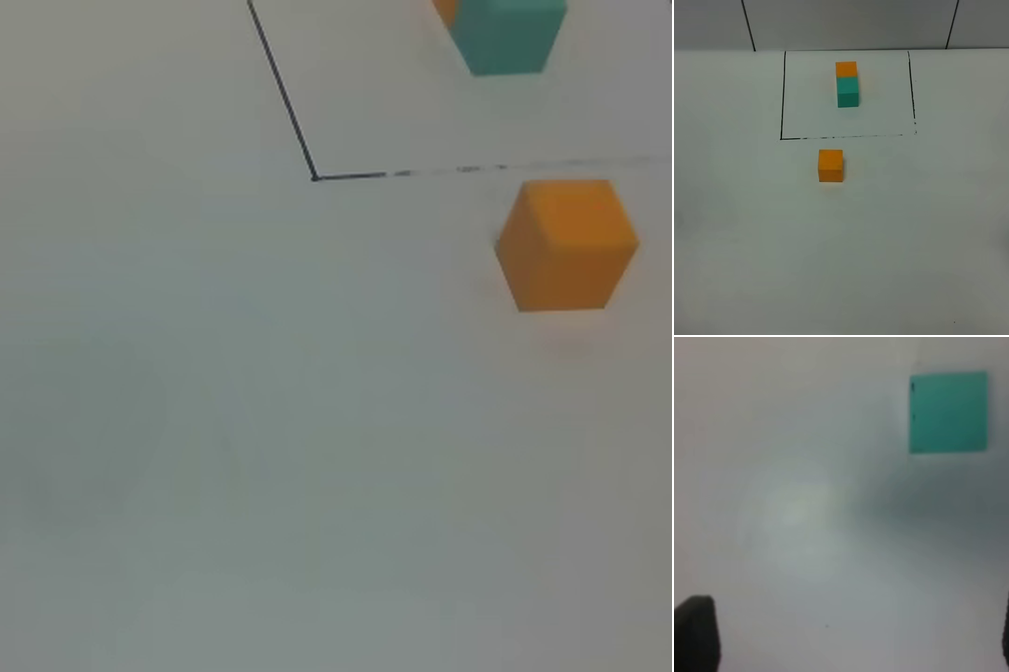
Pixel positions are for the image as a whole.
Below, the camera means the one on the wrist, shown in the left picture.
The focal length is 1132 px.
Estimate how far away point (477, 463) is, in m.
0.441
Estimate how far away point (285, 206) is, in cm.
51.8
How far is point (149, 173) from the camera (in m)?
0.523
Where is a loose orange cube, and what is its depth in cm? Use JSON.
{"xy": [566, 242], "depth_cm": 46.6}
